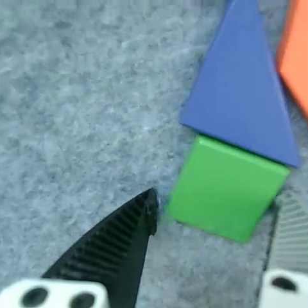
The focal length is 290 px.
estimated depth of the green square seen at <224, 186> (inches)	3.9
the spot at pixel <185, 219> depth (inches)	4.2
the spot at pixel <147, 243> depth (from camera) (inches)	4.8
depth reading for the spot at pixel <156, 153> (inches)	4.2
